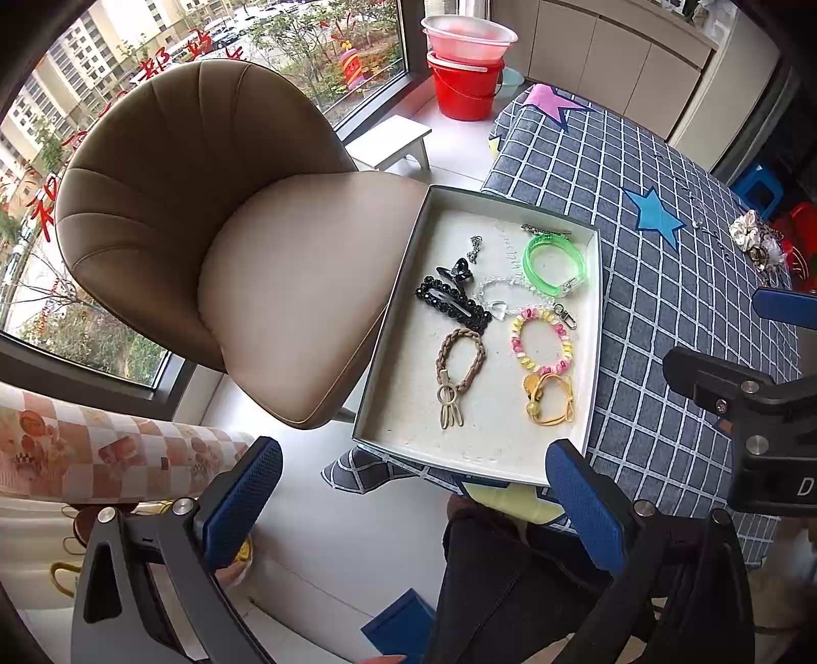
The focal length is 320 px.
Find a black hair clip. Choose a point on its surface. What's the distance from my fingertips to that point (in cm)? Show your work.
Where the fingertips would meet: pixel (411, 431), depth ≈ 13.1 cm
Black hair clip: pixel (452, 301), depth ≈ 32.0 cm
Ahead = object depth - fingertip depth = 32.0 - 13.1 = 18.9 cm
Right of the fingertips ≈ 4.2 cm
Down from the fingertips ≈ -8.5 cm
Total distance = sqrt(ahead^2 + right^2 + down^2) = sqrt(18.9^2 + 4.2^2 + (-8.5)^2) = 21.1 cm
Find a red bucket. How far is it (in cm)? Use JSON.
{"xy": [466, 88], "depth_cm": 97.8}
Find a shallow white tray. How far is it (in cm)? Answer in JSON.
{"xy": [498, 443], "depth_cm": 28.7}
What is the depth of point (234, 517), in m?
0.072
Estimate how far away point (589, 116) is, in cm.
42.7
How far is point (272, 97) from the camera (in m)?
0.392
